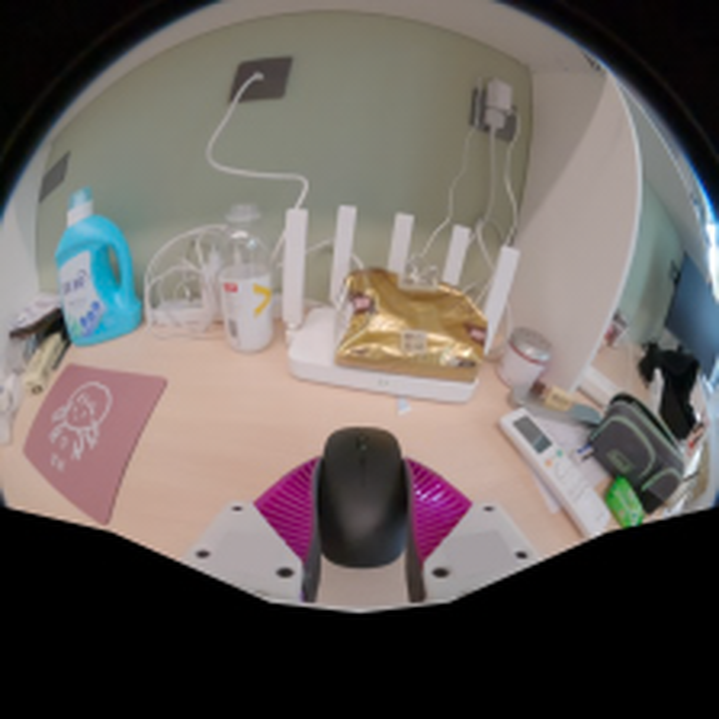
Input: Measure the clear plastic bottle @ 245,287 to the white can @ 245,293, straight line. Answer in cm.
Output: roughly 0.8 cm
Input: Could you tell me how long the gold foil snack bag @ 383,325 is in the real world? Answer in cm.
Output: roughly 15.7 cm
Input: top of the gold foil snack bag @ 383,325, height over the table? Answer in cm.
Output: roughly 12.1 cm
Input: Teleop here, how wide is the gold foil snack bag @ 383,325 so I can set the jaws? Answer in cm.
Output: roughly 9.1 cm
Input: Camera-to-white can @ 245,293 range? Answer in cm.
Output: roughly 29.8 cm
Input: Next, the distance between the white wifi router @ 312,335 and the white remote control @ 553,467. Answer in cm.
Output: roughly 32.0 cm
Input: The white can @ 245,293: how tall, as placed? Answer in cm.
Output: roughly 10.9 cm
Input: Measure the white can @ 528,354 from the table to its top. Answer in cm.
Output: roughly 7.2 cm
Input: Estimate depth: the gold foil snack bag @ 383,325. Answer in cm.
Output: roughly 28.9 cm
